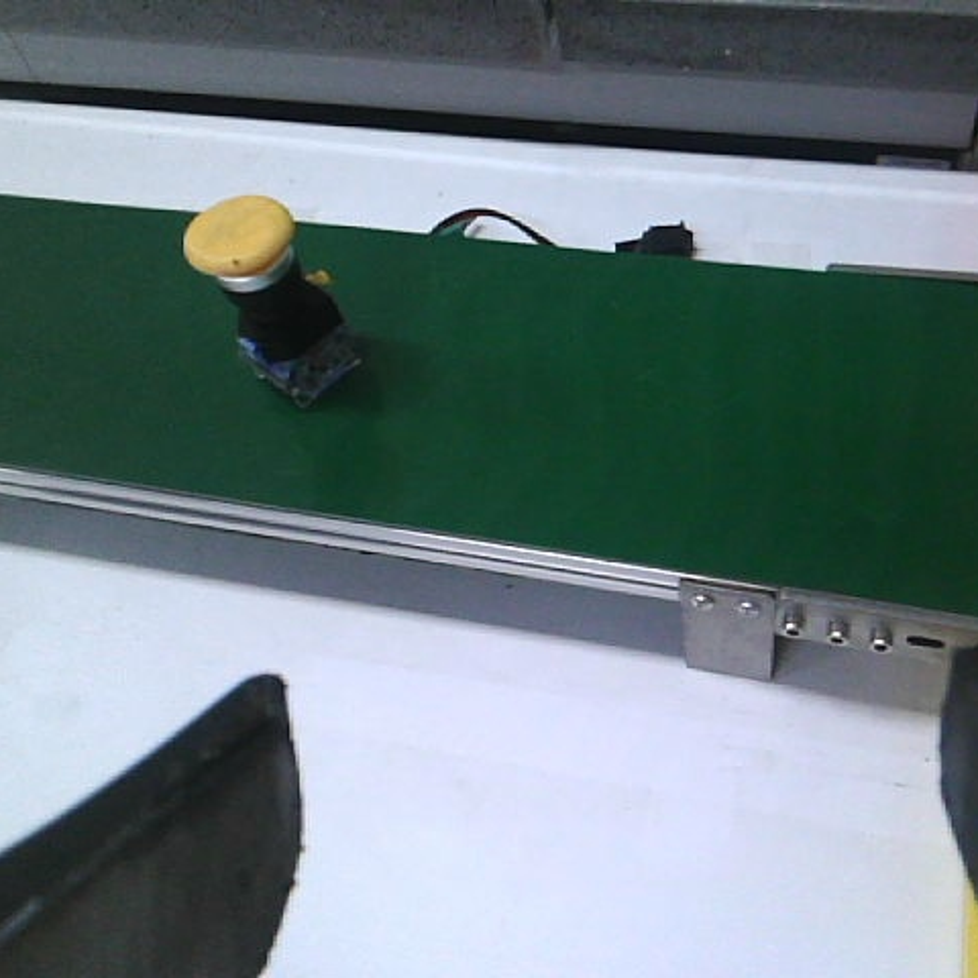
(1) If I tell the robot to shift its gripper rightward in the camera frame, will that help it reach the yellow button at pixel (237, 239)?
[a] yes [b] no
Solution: b
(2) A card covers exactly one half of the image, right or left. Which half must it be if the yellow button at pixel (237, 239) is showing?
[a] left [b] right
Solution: b
